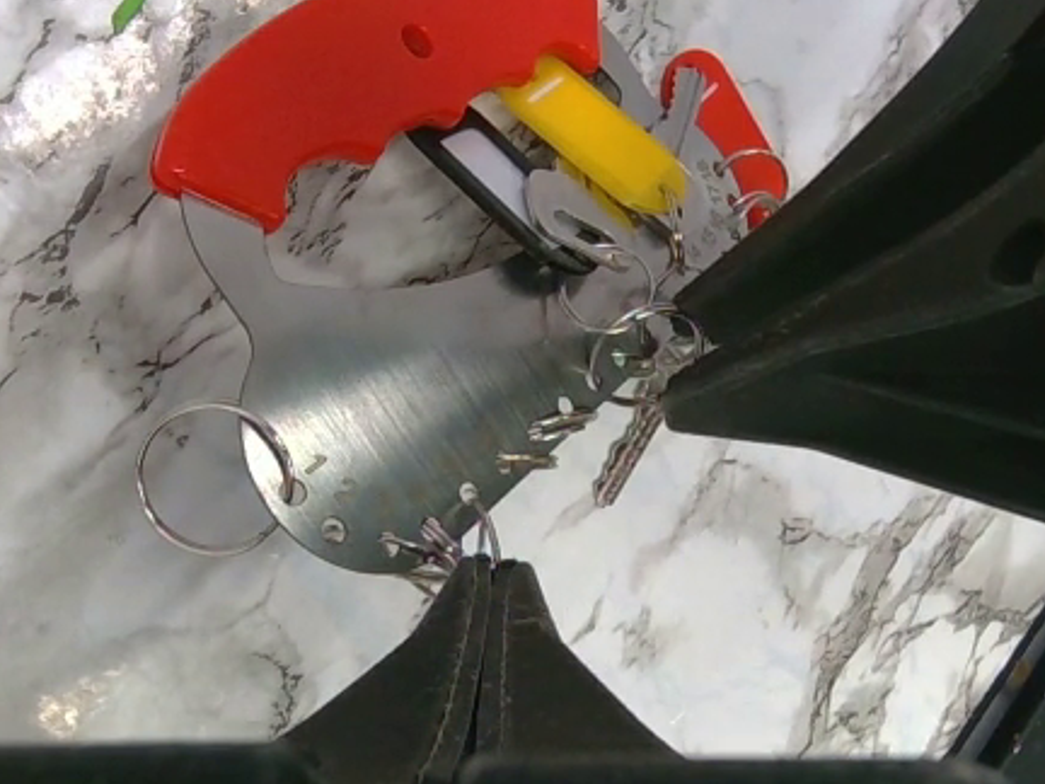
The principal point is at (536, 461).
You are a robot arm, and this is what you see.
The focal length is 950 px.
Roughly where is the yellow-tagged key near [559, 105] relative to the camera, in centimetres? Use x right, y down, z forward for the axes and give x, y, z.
(0.5, -7.2, 19.2)
